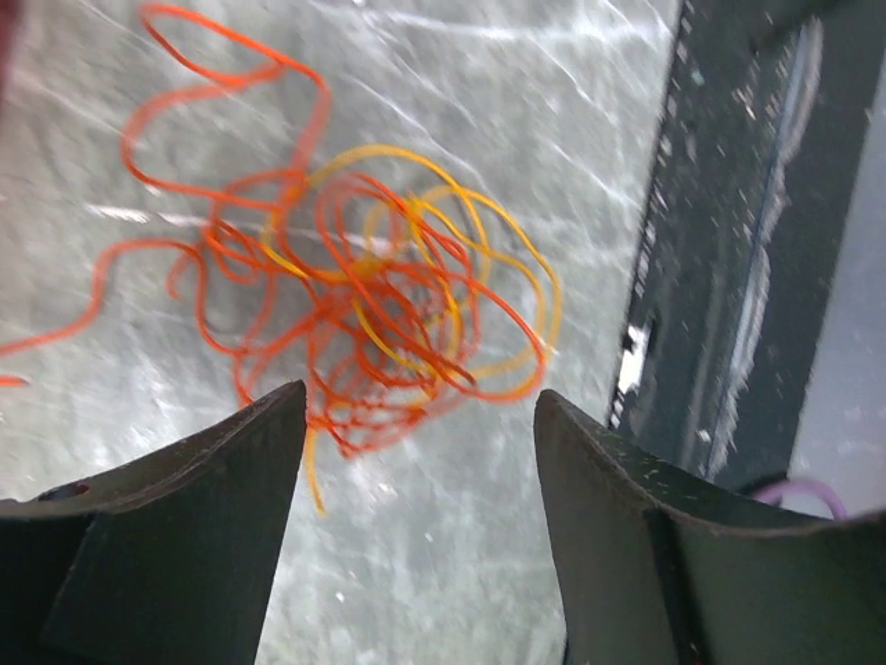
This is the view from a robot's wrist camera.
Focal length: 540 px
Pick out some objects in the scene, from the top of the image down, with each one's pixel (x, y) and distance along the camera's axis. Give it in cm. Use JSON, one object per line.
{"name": "yellow string", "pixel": [546, 326], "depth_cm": 23.5}
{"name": "orange string", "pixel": [388, 344], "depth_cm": 21.3}
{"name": "purple cord", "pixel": [773, 493], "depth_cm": 28.7}

